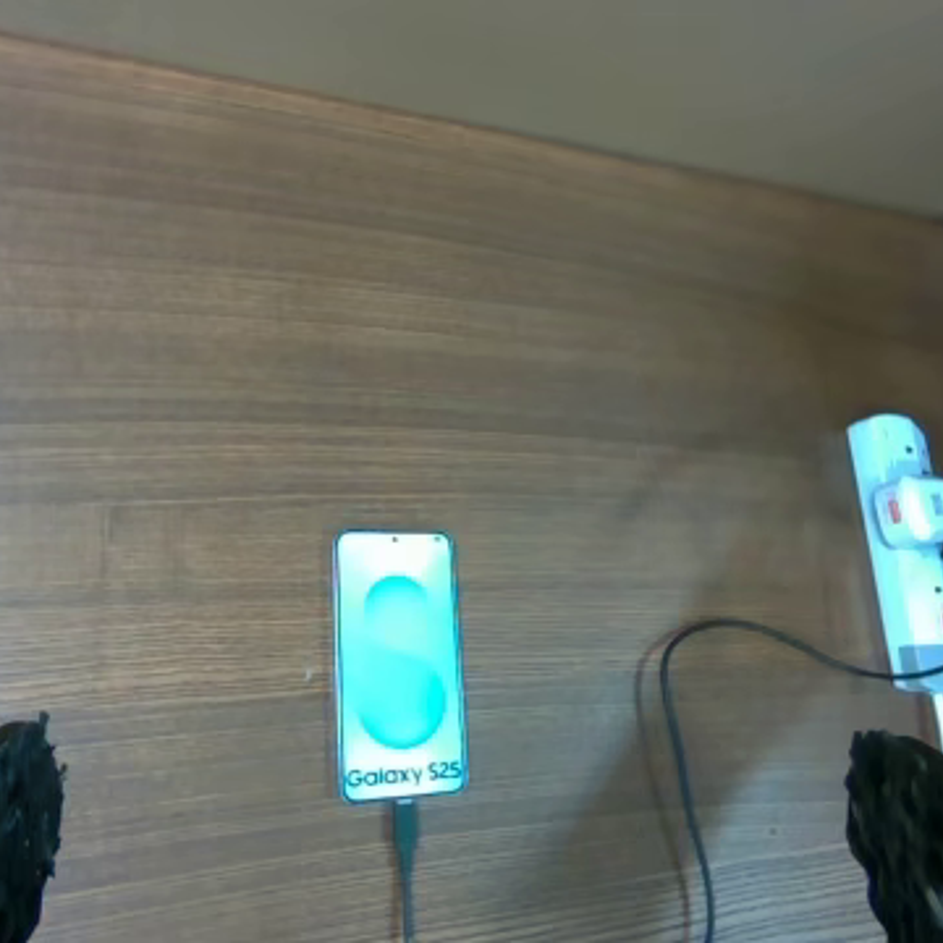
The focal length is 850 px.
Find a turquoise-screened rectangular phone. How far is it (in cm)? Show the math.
Position in the image: (402, 737)
Endpoints: (392, 533), (404, 797)
Span in the image = √((404 − 392)² + (797 − 533)²) = 264 px
Actual span ≈ 14.4 cm
Depth = focal length × actual span / span in the image = 850 × 14.4 / 264 = 46.4 cm
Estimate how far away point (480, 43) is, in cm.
53.7
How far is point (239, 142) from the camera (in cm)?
53.5
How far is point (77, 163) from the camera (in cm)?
49.1
